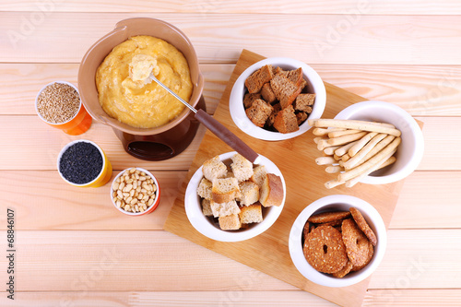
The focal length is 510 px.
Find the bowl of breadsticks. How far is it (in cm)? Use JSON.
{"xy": [369, 144], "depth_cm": 62.1}
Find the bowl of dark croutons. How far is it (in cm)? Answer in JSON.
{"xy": [277, 99], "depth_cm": 64.0}
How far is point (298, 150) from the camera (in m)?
0.68
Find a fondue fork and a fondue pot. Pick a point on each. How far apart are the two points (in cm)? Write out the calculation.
Fondue fork: at (216, 127), depth ≈ 57.3 cm
Fondue pot: at (124, 132), depth ≈ 61.4 cm
Difference in the image plane ≈ 11.1 cm
Depth difference = 61.4 − 57.3 = 4.1 cm
Total distance = √(difference in the image plane² + depth difference²) = √(11.1² + 4.1²) = 11.8 cm
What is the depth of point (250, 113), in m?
0.63
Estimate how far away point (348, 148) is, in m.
0.62
